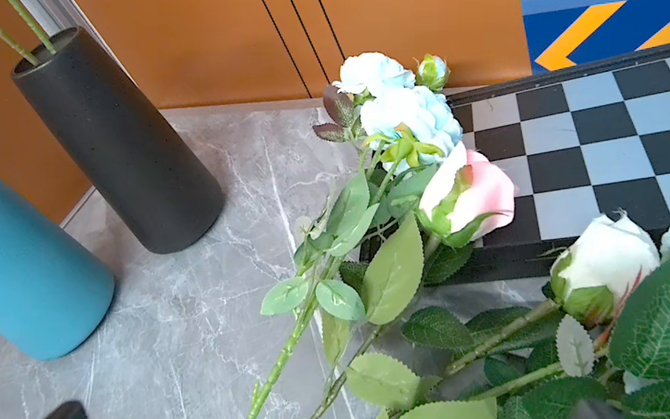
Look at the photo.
The camera is separated from the point at (x=418, y=304) by 36.1 centimeters.
From the viewpoint of this photo, the pink rose @ (x=470, y=190) is 30.1 centimeters away.
In the real scene, the pink rose @ (x=470, y=190) and the point at (x=142, y=173) are separated by 29.4 centimeters, point to point.
